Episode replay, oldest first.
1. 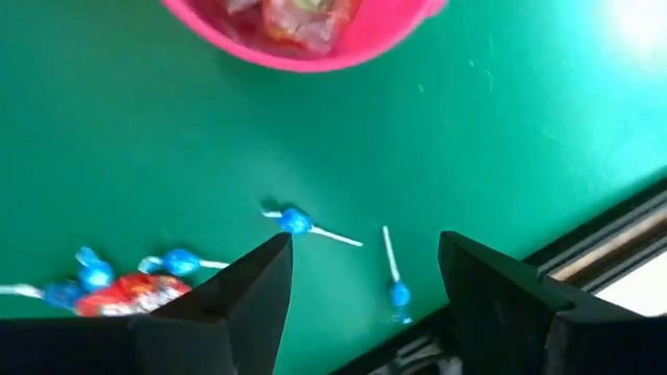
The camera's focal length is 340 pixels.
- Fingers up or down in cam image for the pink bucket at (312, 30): up
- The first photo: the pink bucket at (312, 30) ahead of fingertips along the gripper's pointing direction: 104 mm
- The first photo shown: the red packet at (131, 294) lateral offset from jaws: 171 mm left
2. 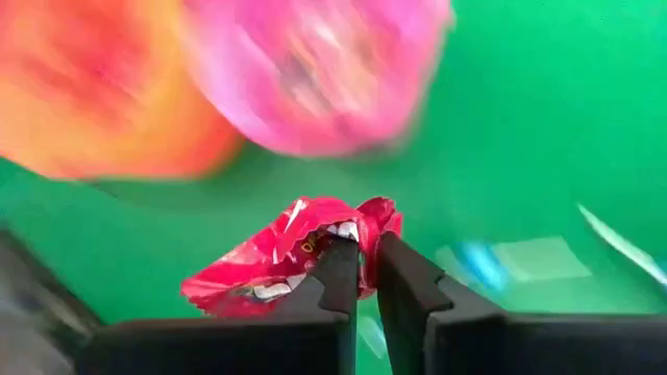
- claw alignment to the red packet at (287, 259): 26 mm left / 1 mm down
